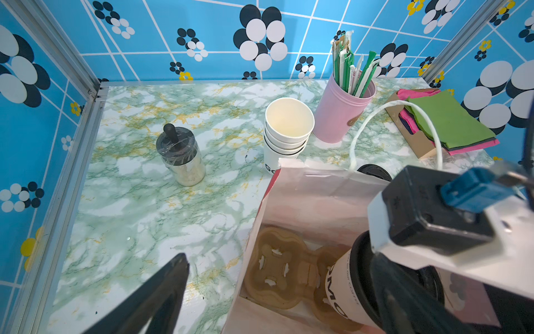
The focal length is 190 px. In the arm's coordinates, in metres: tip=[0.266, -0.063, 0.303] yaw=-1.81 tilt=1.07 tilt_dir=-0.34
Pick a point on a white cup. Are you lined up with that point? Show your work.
White cup: pixel (290, 121)
Where the gripper would land if it went straight down: (250, 280)
Error right in the picture ≈ 0.056 m
Error up in the picture ≈ 0.248 m
Picture right, in the arm's axes = (cos(yaw), sin(yaw)) = (cos(-1.81), sin(-1.81)) = (-0.237, -0.972)
Picture up, in the arm's axes = (-sin(yaw), cos(yaw)) = (0.972, -0.237)
Move = error right × picture right + error up × picture up = 0.056 × (-0.237, -0.972) + 0.248 × (0.972, -0.237) = (0.228, -0.113) m
Target = tip + move = (0.266, -0.063) + (0.228, -0.113) = (0.494, -0.176) m
Distance to move = √(0.228² + (-0.113)²) = 0.254 m
Lined up (within 0.02 m)? 0.254 ≥ 0.02, so no
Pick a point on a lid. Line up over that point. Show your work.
Lid: pixel (177, 146)
Where the gripper would land if it went straight down: (250, 280)
Error right in the picture ≈ -0.142 m
Error up in the picture ≈ 0.180 m
Picture right, in the arm's axes = (cos(yaw), sin(yaw)) = (cos(-1.81), sin(-1.81)) = (-0.237, -0.972)
Picture up, in the arm's axes = (-sin(yaw), cos(yaw)) = (0.972, -0.237)
Move = error right × picture right + error up × picture up = -0.142 × (-0.237, -0.972) + 0.180 × (0.972, -0.237) = (0.209, 0.095) m
Target = tip + move = (0.266, -0.063) + (0.209, 0.095) = (0.475, 0.032) m
Distance to move = √(0.209² + 0.095²) = 0.230 m
Lined up to begin with (within 0.02 m)? 0.230 ≥ 0.02, so no
